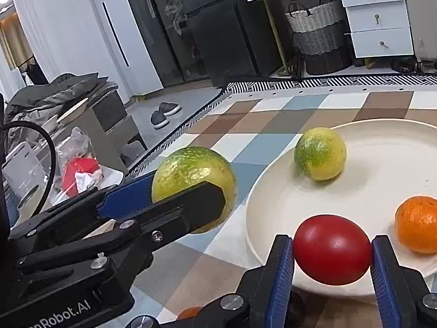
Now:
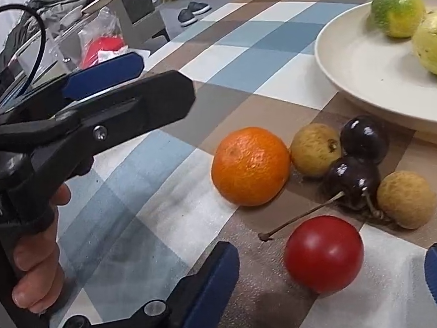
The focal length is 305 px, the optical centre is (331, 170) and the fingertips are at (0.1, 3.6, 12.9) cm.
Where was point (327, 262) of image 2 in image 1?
out of view
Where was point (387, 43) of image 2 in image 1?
[314, 187]
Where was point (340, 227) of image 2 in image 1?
out of view
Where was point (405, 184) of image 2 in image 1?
out of view
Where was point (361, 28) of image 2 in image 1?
[290, 174]
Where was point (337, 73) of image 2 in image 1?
[268, 233]
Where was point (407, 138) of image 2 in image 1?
[322, 302]
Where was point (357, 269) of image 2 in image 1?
out of view
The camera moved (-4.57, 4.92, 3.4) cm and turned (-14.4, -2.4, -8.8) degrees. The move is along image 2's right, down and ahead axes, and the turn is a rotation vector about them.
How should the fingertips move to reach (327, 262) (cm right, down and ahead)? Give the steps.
Match in image 1: out of view, so can't triangulate
Depth: about 10.3 cm
Right of the camera = (x - centre x) * depth / focal length = (327 - 331) * 10.3 / 305 = -0.1 cm
Down from the camera = (y - centre y) * depth / focal length = (262 - 170) * 10.3 / 305 = 3.1 cm
From the fingertips = (right, down, depth) - fingertips = (-0.1, 3.1, 10.3) - (0.1, 3.6, 12.9) = (-0.2, -0.5, -2.6) cm
Between the fingers? maybe
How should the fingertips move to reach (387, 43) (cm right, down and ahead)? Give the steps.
Match in image 1: (314, 187)
Lens distortion: too large to triangulate
Depth: about 22.6 cm
Right of the camera: about 4.5 cm
Down from the camera: about -10.2 cm
From the fingertips = (right, down, depth) - fingertips = (4.5, -10.2, 22.6) - (0.1, 3.6, 12.9) = (4.4, -13.8, 9.7) cm
Between the fingers? no
